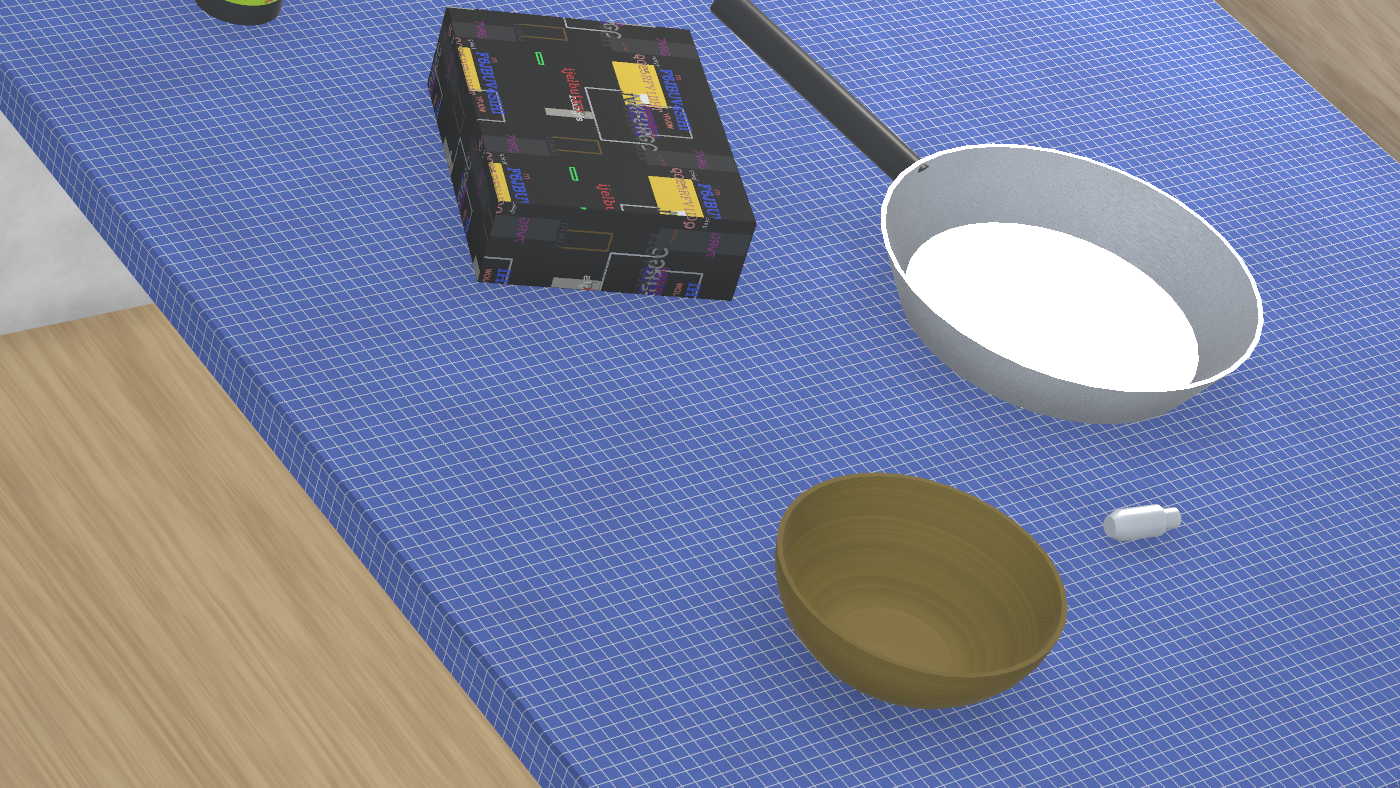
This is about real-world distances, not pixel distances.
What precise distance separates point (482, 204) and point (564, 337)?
0.304 feet

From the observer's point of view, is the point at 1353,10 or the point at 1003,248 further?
the point at 1353,10

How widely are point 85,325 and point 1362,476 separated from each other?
122.0 centimetres

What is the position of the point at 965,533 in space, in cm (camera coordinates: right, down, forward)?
(14.4, 7.6, 208.7)

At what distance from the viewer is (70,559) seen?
289.4 centimetres

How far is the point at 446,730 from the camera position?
2.85 metres

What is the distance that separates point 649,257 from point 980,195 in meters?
0.26

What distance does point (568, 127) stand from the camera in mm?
2260

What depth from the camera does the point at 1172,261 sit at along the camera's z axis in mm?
2386

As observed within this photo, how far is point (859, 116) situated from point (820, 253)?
0.10 metres

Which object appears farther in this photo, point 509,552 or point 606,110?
point 606,110

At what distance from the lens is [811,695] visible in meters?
2.01

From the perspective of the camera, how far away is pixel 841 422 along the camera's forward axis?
86.74 inches

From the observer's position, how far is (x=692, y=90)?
2324mm

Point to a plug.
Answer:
[1141, 522]

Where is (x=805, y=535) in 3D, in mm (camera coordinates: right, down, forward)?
(56, 76, 2058)

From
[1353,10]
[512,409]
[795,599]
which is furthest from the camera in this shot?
[1353,10]

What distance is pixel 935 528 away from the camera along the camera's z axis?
6.858ft

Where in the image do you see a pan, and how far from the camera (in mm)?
[1041,263], 2374 mm
